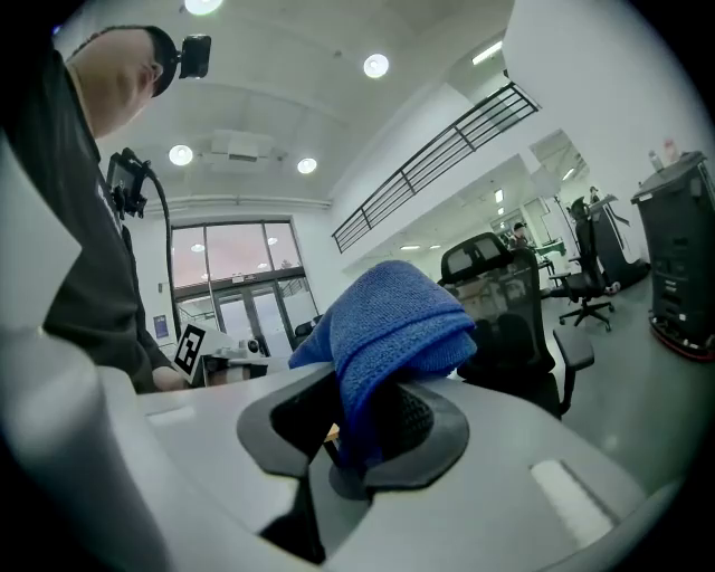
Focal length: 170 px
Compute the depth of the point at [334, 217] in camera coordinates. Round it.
18 ft
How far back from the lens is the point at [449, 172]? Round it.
9 ft
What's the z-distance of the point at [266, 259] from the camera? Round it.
14 ft
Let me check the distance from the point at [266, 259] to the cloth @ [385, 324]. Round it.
17 ft
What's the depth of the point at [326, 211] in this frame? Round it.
19 ft
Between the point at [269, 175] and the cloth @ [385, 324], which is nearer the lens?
the cloth @ [385, 324]
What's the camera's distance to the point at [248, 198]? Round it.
13 ft
